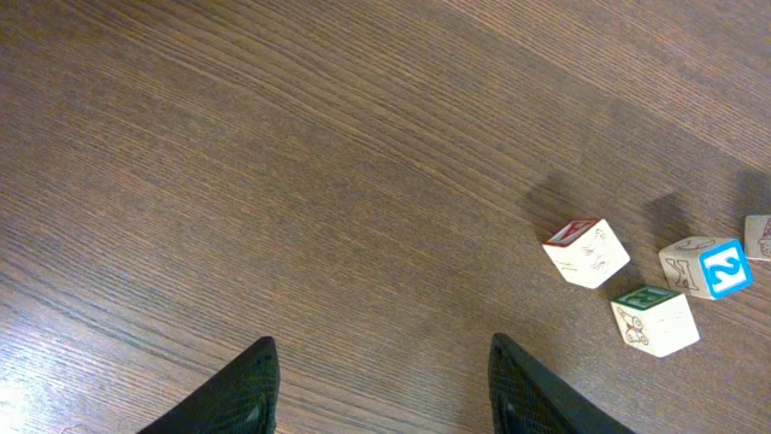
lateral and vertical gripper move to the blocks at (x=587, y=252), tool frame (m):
0.12 right / 0.05 down
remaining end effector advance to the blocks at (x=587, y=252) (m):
0.13
